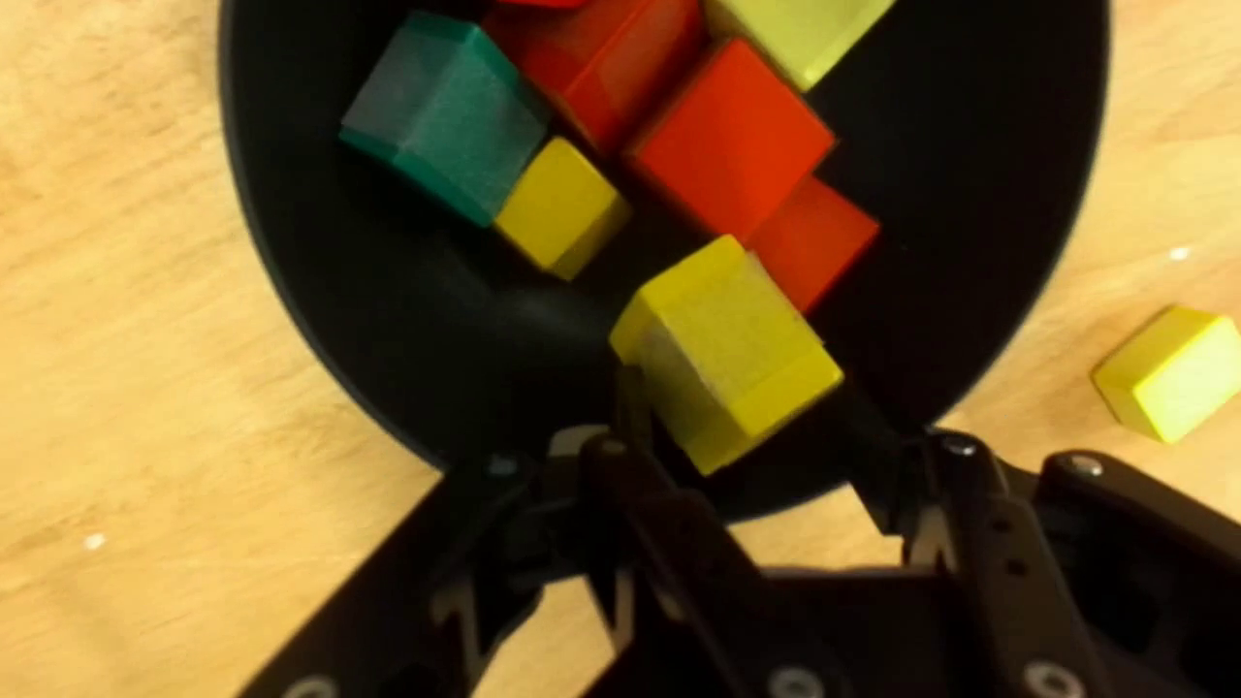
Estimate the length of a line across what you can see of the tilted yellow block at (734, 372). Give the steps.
True span ≈ 4.0 cm
Opposite edges: (663, 272), (776, 430)
Apparent span = sqrt((776 - 663)^2 + (430 - 272)^2) = 194 px
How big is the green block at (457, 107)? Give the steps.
True span ≈ 3.5 cm
Opposite edges: (412, 181), (496, 46)
Apparent span = sqrt((496 - 412)^2 + (181 - 46)^2) = 159 px
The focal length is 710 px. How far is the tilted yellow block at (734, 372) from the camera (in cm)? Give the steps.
Depth = focal length * true span / apparent span = 710 * 4.0 / 194 = 14.6 cm
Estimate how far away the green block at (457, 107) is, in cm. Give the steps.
Depth = focal length * true span / apparent span = 710 * 3.5 / 159 = 15.6 cm
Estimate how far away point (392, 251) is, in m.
0.168
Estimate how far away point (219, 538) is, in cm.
21.2
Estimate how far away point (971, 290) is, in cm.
15.9
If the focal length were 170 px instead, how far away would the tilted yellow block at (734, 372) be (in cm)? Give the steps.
Depth = focal length * true span / apparent span = 170 * 4.0 / 194 = 3.5 cm
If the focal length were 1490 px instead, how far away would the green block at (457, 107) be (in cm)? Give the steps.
Depth = focal length * true span / apparent span = 1490 * 3.5 / 159 = 32.8 cm
